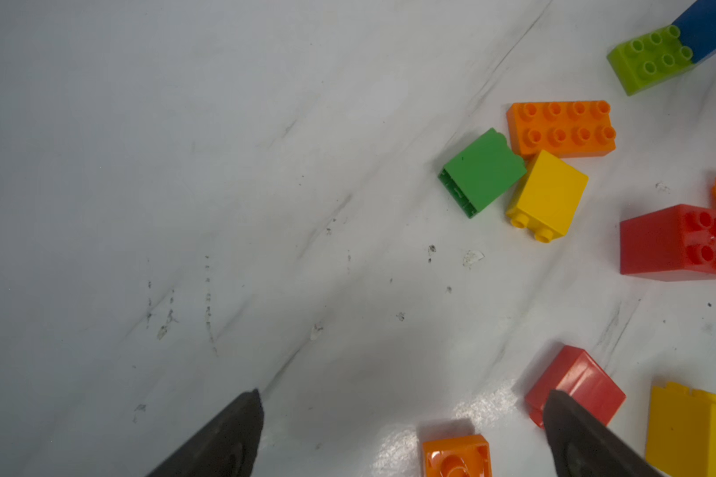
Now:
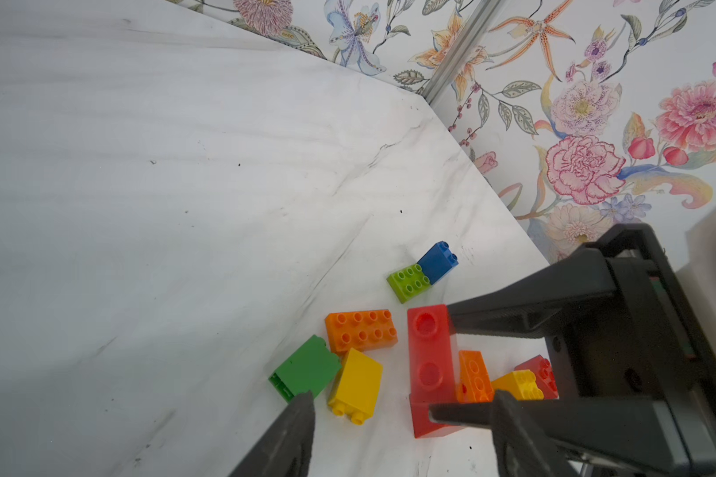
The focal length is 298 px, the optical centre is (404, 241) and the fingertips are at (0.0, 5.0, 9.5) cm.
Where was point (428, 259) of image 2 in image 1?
[698, 13]
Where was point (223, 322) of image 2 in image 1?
[389, 109]
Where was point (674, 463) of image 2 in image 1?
out of view
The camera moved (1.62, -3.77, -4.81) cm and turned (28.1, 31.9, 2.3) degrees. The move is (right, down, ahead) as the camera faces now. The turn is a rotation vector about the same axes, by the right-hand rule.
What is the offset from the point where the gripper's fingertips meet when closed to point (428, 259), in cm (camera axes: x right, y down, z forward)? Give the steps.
Same point in image 1: (698, 13)
Lens distortion: small, but non-square pixels can throw off triangulation
Depth ≈ 34.4 cm
Right of the camera ≈ 2.8 cm
Down from the camera ≈ 1.9 cm
Offset = (right, down, depth) − fingertips = (2.8, 1.9, 34.4) − (0.0, 5.0, 9.5) = (2.8, -3.1, 24.9) cm
Would closing now pinch that exact spot? no
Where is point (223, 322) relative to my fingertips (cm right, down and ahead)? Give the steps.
Same point in image 1: (389, 109)
Lens distortion: small, but non-square pixels can throw off triangulation
Depth ≈ 20.9 cm
Right of the camera ≈ -12.7 cm
Down from the camera ≈ 5.4 cm
Offset = (right, down, depth) − fingertips = (-12.7, 5.4, 20.9) − (0.0, 5.0, 9.5) = (-12.7, 0.4, 11.4) cm
Would closing now pinch that exact spot? no
